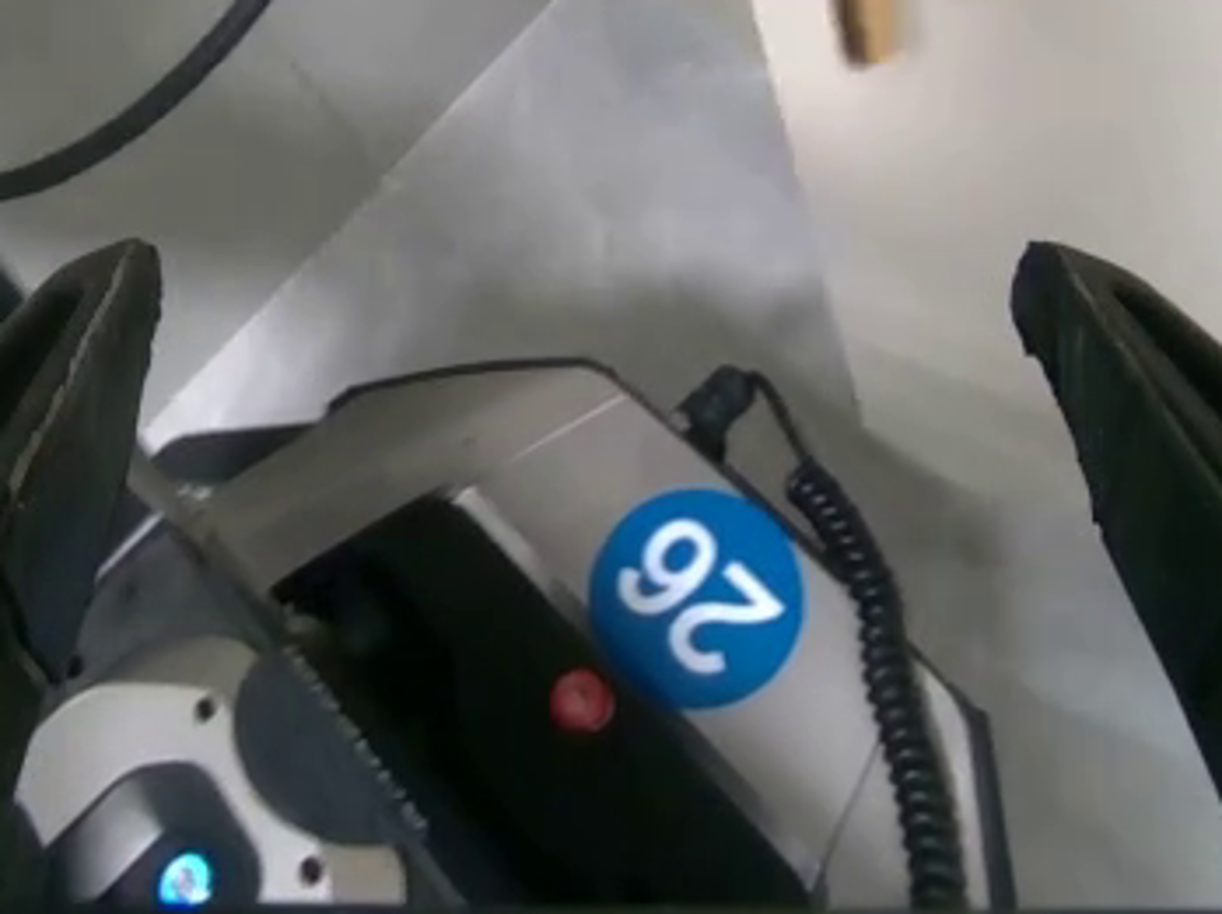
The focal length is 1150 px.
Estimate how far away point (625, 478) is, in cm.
77.7
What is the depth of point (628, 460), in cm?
78.5
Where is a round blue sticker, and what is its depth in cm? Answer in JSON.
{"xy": [698, 576], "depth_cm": 72.0}
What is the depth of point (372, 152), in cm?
95.6
